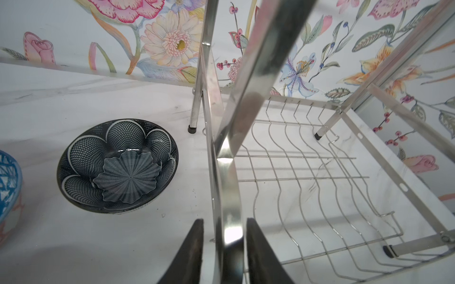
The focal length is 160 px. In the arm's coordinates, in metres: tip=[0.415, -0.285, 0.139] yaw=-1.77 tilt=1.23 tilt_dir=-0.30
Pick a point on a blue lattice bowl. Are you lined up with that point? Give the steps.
Blue lattice bowl: pixel (117, 165)
Going straight down, the gripper lands at: (223, 230)
Error right in the picture ~ -0.117 m
Error up in the picture ~ 0.096 m
Picture right, in the arm's axes = (cos(yaw), sin(yaw)) = (cos(-1.77), sin(-1.77)) = (-0.198, -0.980)
Picture up, in the arm's axes = (-sin(yaw), cos(yaw)) = (0.980, -0.198)
Move = error right * picture right + error up * picture up = -0.117 * (-0.198, -0.980) + 0.096 * (0.980, -0.198) = (0.117, 0.096) m
New position = tip + move = (0.415, -0.285) + (0.117, 0.096) = (0.532, -0.189) m
Length of the move = sqrt(0.117**2 + 0.096**2) = 0.151 m
Lined up (within 0.02 m)? 0.151 >= 0.02, so no
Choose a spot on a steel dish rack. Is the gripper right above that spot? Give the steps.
Steel dish rack: pixel (346, 214)
Going straight down, the gripper lands at: (223, 230)
Error right in the picture ~ 0.260 m
Error up in the picture ~ 0.071 m
Picture right, in the arm's axes = (cos(yaw), sin(yaw)) = (cos(-1.77), sin(-1.77)) = (-0.198, -0.980)
Picture up, in the arm's axes = (-sin(yaw), cos(yaw)) = (0.980, -0.198)
Move = error right * picture right + error up * picture up = 0.260 * (-0.198, -0.980) + 0.071 * (0.980, -0.198) = (0.018, -0.269) m
New position = tip + move = (0.415, -0.285) + (0.018, -0.269) = (0.433, -0.554) m
Length of the move = sqrt(0.018**2 + (-0.269)**2) = 0.270 m
Lined up (within 0.02 m)? 0.270 >= 0.02, so no
